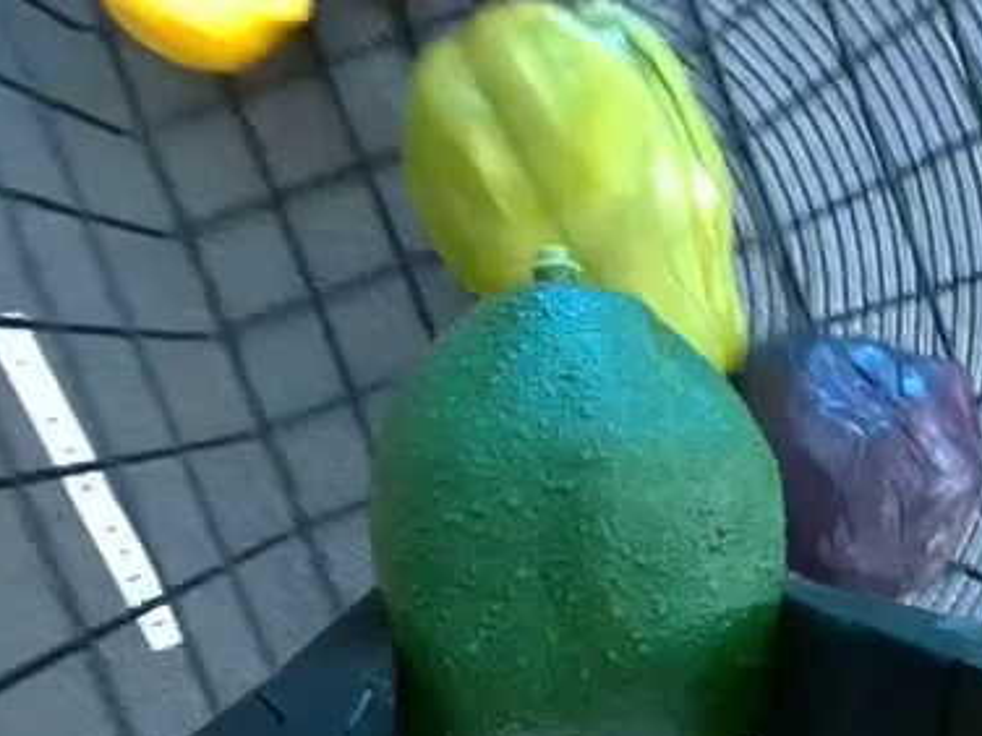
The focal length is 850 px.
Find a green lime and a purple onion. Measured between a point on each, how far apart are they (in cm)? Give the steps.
Green lime: at (573, 565), depth ≈ 8.2 cm
Purple onion: at (881, 468), depth ≈ 19.2 cm
Offset in the image plane ≈ 8.2 cm
Depth offset = 19.2 - 8.2 = 11.0 cm
Straight-line distance = √(offset in the image plane² + depth offset²) = √(8.2² + 11.0²) = 13.7 cm
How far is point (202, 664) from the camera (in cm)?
23.3
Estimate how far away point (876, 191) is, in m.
0.247
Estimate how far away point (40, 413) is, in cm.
22.6
